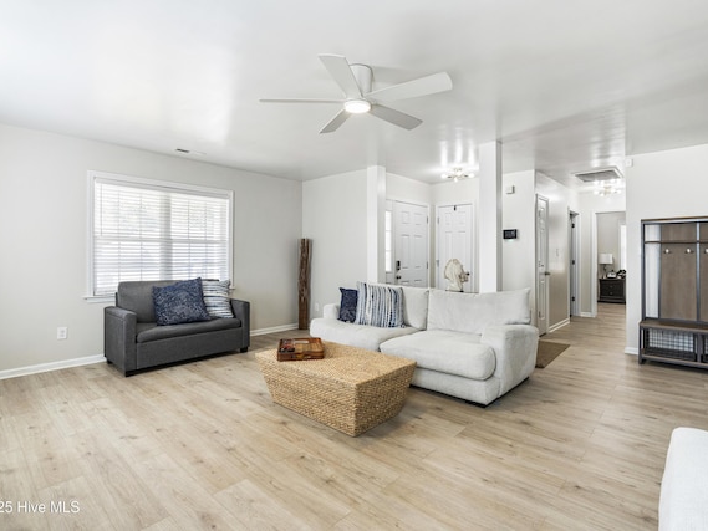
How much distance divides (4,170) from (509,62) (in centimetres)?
467

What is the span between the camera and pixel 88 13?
2087 mm

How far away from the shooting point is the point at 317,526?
1.72 m

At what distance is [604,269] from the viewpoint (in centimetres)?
962

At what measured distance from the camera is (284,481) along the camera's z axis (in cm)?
206

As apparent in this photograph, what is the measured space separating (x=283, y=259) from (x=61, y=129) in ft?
10.4

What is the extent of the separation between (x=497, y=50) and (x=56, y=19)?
2.51m

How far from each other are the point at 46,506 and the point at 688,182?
611 centimetres

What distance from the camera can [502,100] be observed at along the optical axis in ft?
10.2

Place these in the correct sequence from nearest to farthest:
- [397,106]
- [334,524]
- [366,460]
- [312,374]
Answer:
[334,524]
[366,460]
[312,374]
[397,106]

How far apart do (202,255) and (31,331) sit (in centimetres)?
196

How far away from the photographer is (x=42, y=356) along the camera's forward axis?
13.4 feet

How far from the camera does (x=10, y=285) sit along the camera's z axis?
3.92 meters

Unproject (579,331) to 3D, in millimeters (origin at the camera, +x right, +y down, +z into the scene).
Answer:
(3578, 1047, 5990)

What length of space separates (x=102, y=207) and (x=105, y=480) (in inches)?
132

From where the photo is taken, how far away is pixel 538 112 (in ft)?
11.0

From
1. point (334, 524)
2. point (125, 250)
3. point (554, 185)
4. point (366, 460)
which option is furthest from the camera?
point (554, 185)

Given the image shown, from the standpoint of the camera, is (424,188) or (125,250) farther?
(424,188)

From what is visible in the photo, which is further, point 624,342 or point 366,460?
point 624,342

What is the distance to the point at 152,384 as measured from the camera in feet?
11.9

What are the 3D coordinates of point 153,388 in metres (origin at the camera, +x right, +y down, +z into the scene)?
(-1.80, 1.11, 3.54)

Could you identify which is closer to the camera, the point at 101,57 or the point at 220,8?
the point at 220,8

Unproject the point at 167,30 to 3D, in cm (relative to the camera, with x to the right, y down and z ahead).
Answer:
(-106, -134, 222)
